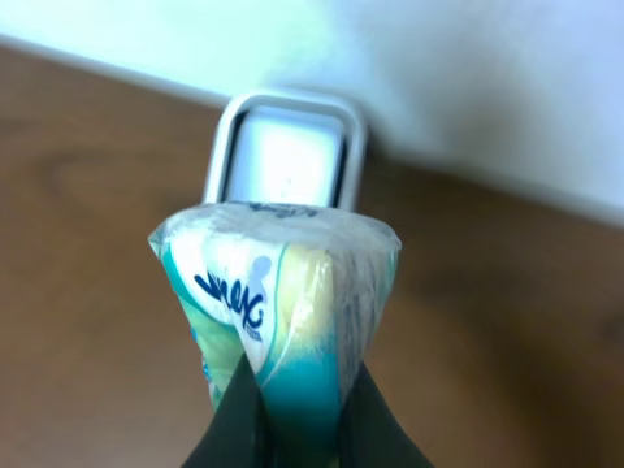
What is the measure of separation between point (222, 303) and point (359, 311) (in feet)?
0.087

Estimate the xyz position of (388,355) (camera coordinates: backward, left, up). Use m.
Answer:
(-0.300, -0.053, -0.085)

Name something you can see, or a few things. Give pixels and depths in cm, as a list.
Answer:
- scanner (290, 154): 24.2 cm
- small packet (281, 306): 6.8 cm

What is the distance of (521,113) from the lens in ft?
1.054

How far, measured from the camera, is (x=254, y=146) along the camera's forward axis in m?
0.242

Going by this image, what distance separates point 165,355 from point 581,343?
0.298 metres

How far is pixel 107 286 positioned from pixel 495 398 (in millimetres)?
284

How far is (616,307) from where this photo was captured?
32.9 centimetres

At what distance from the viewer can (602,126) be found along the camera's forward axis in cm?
31.7

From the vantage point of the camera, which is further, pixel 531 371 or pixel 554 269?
pixel 554 269

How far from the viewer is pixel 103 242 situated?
1.006 feet

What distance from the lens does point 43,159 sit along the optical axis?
325 millimetres

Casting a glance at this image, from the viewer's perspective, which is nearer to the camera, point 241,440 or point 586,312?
point 241,440

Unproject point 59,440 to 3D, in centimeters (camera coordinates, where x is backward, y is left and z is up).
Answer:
(-26.0, 16.3, -13.2)

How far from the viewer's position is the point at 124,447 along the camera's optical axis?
26.2 centimetres

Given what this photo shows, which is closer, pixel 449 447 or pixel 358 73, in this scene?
pixel 449 447

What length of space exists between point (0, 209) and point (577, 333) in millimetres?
443

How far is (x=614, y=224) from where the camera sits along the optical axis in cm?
35.4
